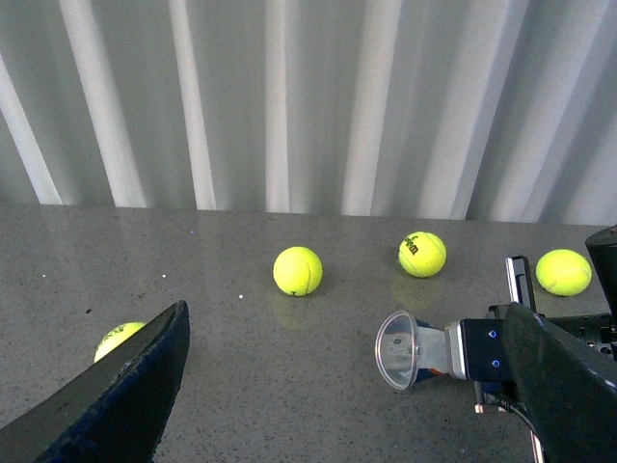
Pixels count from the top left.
Q: I want to know how far the spot at 29,34 is from the camera. [cm] Number only.
A: 60.9
Q: what is the distance from camera to the spot at 178,217 minus the distance to the spot at 402,309
[cm] Number only.
A: 19.1
Q: Need to know the nearer one: the spot at 275,381 or the spot at 71,258.
A: spot at 275,381
